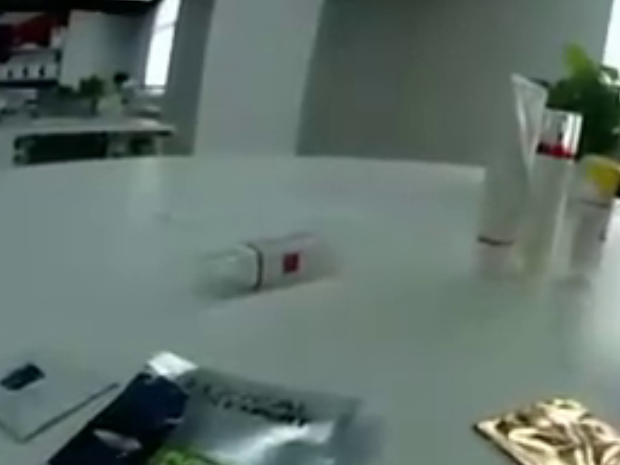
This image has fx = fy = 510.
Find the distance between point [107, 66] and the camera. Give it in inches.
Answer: approximately 206.5 in
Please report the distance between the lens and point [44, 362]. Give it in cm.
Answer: approximately 24.5 cm
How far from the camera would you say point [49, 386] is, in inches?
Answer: approximately 8.8 in
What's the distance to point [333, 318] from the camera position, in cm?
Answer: approximately 33.1 cm
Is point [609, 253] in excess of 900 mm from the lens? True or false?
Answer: false
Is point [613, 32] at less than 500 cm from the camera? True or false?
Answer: true
